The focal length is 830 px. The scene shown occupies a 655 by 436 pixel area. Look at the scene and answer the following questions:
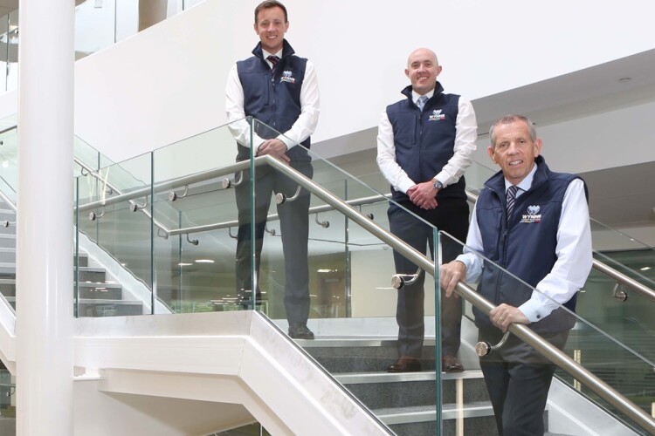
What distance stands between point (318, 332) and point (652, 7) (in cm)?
316

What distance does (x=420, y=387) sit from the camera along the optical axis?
2846 mm

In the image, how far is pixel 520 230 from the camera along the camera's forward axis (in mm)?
2914

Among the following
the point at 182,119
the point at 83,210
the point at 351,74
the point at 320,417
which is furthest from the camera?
the point at 182,119

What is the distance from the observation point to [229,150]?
3.84 metres

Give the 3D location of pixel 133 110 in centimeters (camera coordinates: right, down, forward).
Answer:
(-225, -125, 968)

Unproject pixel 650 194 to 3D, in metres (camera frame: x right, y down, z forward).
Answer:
(2.71, -0.20, 7.01)

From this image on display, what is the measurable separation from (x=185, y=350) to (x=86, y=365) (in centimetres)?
121

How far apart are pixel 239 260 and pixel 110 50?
7.18 metres

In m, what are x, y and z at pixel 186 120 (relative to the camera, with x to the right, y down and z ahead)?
(-1.50, -1.04, 8.88)

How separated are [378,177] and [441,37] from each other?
164 centimetres

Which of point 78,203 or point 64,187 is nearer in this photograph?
point 64,187

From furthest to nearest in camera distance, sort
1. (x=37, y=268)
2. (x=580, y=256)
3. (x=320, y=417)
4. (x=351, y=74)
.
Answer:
(x=351, y=74), (x=37, y=268), (x=320, y=417), (x=580, y=256)

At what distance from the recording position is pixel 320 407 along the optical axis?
3270 millimetres

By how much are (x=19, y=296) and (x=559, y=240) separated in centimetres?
287

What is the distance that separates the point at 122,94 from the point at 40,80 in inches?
223

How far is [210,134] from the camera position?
3.98 meters

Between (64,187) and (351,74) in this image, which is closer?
(64,187)

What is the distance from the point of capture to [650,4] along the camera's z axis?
512 cm

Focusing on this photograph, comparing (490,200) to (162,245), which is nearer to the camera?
(490,200)

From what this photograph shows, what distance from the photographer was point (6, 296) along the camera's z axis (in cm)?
602

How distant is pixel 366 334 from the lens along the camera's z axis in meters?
3.32

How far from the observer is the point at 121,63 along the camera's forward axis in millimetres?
9969
